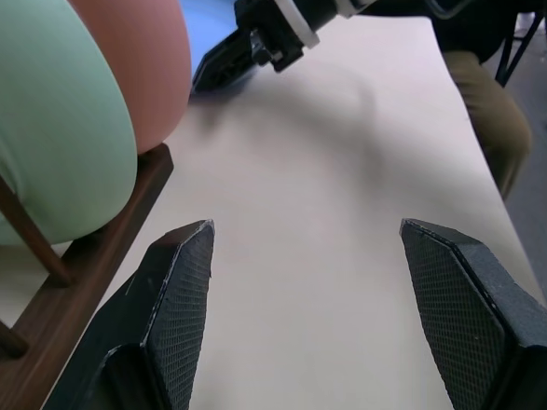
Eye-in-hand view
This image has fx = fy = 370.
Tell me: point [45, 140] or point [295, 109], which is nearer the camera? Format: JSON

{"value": "point [45, 140]"}

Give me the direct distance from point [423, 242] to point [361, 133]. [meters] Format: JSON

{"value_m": 0.243}

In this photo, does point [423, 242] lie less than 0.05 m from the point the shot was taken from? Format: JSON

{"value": false}

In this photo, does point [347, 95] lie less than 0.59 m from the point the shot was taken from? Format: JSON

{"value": true}

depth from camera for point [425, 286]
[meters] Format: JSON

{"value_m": 0.090}

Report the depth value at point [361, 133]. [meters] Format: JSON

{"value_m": 0.320}

